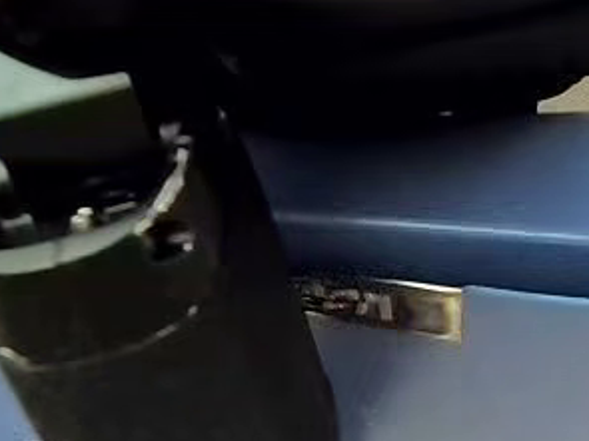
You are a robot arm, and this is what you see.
The spot at (176, 412) vs the spot at (360, 144): is the first one farther from the camera?
=> No.
Does the camera see the spot at (432, 260) from a shorter distance than the spot at (156, 210)?
=> No.
Check which of the spot at (528, 398) and the spot at (504, 44) is farther from the camera.
=> I think the spot at (528, 398).
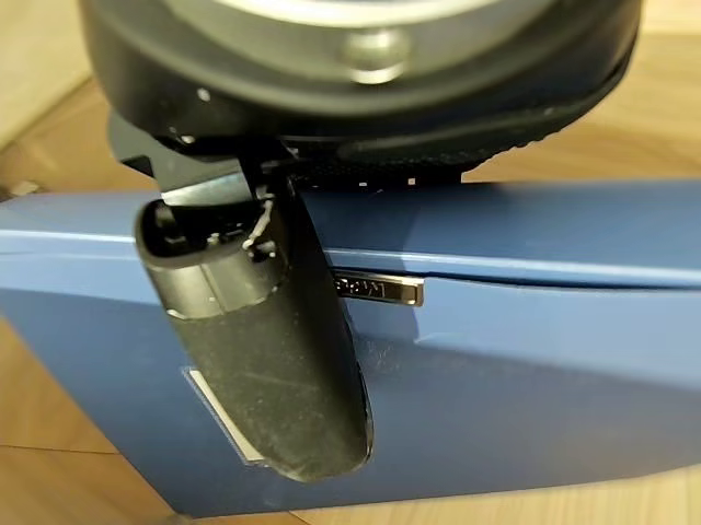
Check which of the spot at (115, 115) and the spot at (388, 168) is farther from the camera.
=> I think the spot at (388, 168).
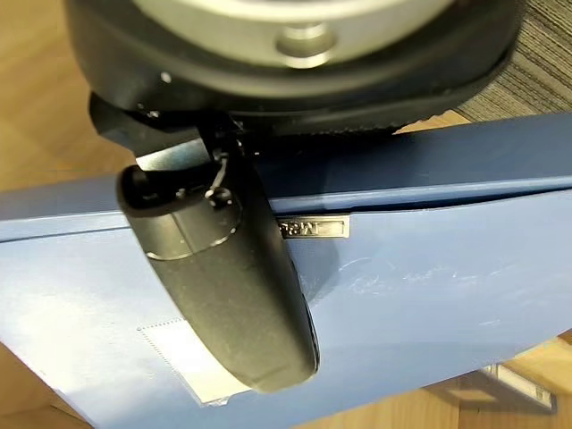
Check which of the spot at (264, 365) and the spot at (167, 364) is farther from the camera.
=> I think the spot at (167, 364).
